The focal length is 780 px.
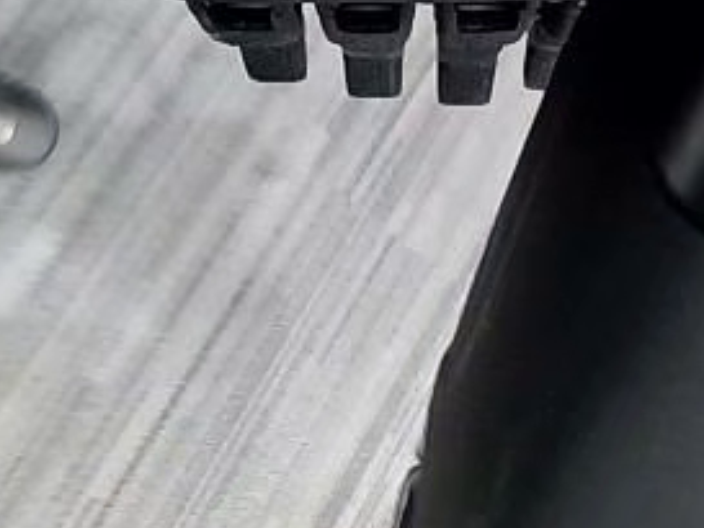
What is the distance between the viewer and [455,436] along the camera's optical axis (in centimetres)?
8.7

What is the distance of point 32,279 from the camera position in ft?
2.148

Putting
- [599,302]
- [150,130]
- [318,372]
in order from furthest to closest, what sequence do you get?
1. [318,372]
2. [150,130]
3. [599,302]

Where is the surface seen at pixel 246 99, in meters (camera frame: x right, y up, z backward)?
(-0.093, 0.147, -0.699)

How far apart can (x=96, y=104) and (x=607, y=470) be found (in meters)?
0.619

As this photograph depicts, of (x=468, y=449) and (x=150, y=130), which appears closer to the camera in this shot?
(x=468, y=449)

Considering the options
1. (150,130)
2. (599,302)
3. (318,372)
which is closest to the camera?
(599,302)

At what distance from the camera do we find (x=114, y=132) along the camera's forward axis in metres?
0.647

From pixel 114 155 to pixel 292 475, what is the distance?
418 millimetres

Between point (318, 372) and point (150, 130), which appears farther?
point (318, 372)

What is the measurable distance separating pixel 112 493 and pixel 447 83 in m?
0.659

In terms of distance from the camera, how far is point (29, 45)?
0.589 metres

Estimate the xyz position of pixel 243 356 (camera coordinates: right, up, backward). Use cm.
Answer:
(-10.2, -8.8, -79.7)

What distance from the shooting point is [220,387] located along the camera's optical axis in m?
0.795

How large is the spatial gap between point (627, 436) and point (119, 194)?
0.641 m

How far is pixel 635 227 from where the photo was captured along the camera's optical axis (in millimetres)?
60

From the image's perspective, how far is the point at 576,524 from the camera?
0.077 m

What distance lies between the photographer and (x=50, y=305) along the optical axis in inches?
26.42

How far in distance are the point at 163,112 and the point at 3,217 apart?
14.3 centimetres

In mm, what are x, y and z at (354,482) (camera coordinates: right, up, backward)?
(7, -252, -966)

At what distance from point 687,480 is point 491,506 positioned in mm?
21

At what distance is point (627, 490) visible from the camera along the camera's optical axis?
0.072 meters
